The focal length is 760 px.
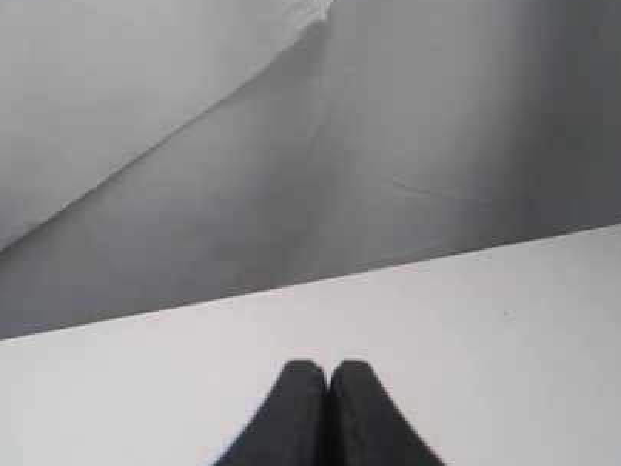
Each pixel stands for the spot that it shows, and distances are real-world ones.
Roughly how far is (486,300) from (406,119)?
290 mm

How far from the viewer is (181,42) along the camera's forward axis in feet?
2.402

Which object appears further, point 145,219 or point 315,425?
point 145,219

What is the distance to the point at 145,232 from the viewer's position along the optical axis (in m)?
0.818

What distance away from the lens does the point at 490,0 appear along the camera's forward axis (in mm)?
748

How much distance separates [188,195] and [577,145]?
419 millimetres

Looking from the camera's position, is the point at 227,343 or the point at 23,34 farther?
the point at 23,34

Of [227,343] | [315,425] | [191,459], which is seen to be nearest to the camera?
[315,425]

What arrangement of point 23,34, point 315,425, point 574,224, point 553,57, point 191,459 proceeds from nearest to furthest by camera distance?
point 315,425 < point 191,459 < point 23,34 < point 553,57 < point 574,224

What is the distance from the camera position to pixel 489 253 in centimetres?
62.4

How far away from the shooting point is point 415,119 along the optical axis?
2.597ft

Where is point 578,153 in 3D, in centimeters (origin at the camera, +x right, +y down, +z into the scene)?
(28.9, -8.5, 82.0)

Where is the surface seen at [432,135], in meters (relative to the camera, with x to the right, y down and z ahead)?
(0.128, -0.103, 0.799)

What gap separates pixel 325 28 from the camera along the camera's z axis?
74.7cm

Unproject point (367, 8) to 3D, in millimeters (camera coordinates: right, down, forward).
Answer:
(55, -218, 742)

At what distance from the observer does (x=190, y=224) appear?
81.9 centimetres

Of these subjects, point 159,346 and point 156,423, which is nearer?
point 156,423

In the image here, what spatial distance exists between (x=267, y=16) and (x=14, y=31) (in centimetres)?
23.5

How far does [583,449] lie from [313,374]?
0.333 metres

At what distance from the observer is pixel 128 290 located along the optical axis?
2.768ft

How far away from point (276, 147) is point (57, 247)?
0.259 metres

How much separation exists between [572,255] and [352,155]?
281 millimetres

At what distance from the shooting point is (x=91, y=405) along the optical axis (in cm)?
52.5
